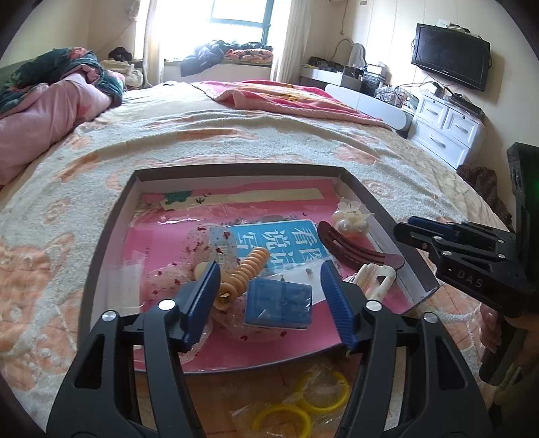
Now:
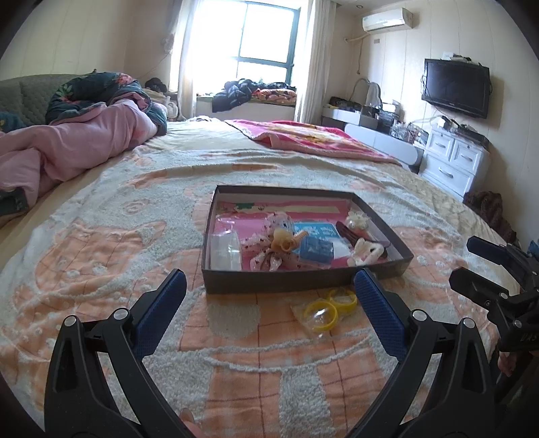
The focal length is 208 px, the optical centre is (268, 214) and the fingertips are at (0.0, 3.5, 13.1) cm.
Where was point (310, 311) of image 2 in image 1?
[263, 420]
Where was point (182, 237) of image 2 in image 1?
[85, 262]
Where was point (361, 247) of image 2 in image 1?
[364, 276]
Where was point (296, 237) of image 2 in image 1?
[241, 271]
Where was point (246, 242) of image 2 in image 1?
[158, 279]
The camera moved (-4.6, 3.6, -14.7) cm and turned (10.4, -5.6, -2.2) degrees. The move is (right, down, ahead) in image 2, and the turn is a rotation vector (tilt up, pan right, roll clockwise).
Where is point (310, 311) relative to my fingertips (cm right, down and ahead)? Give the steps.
Match in image 1: (263, 420)
Lens distortion: too large to triangulate
Depth by eye ≈ 20.5 cm
Right of the camera ≈ 4.5 cm
Down from the camera ≈ 10.4 cm
Offset = (right, down, depth) − fingertips = (4.5, 10.4, 20.5) − (0.0, 3.5, 13.1) = (4.5, 6.9, 7.4) cm
Would closing now pinch that exact spot? no
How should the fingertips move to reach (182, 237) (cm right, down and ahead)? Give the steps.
Match in image 1: (85, 262)
Lens distortion: too large to triangulate
Depth by eye ≈ 30.7 cm
Right of the camera ≈ -13.6 cm
Down from the camera ≈ 3.5 cm
Offset = (right, down, depth) − fingertips = (-13.6, 3.5, 30.7) − (0.0, 3.5, 13.1) = (-13.6, 0.0, 17.6) cm
Would closing now pinch that exact spot? no
